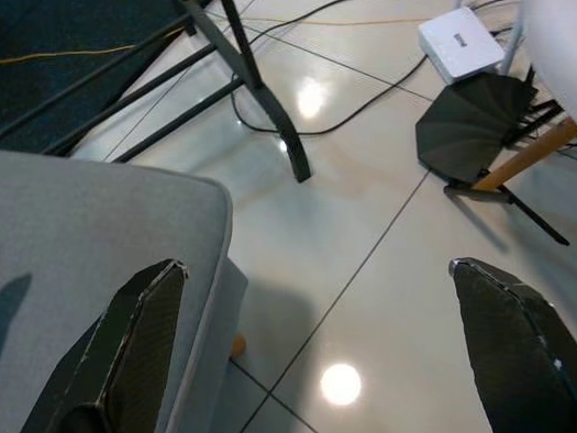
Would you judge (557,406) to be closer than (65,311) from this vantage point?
Yes

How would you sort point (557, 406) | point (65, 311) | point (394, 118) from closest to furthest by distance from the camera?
point (557, 406) → point (65, 311) → point (394, 118)

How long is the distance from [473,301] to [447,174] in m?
0.677

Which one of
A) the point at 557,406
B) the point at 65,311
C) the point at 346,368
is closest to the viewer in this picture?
the point at 557,406

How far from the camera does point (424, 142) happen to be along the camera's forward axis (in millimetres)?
776

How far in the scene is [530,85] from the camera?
760mm

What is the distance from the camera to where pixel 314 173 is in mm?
807

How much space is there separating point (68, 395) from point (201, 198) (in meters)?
0.342

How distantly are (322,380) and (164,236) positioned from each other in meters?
0.374

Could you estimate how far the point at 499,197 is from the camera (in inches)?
27.83

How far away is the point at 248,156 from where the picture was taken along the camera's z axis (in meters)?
0.852

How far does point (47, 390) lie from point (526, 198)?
2.507 feet

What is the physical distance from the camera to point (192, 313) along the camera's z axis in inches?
13.53

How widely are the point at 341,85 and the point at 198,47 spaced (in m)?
0.351

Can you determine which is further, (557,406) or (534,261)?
(534,261)

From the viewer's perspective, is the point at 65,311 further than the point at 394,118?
No

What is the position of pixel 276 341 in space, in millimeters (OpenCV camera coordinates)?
(-18, 191, 679)

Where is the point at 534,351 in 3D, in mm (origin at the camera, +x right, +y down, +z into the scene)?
(42, 23, 76)

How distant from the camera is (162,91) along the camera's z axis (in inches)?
38.35

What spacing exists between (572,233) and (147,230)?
0.617 metres

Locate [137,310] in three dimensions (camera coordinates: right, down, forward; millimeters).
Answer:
(-28, 17, 82)

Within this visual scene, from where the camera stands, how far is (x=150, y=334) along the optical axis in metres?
0.085

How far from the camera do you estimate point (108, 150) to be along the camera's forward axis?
930 millimetres
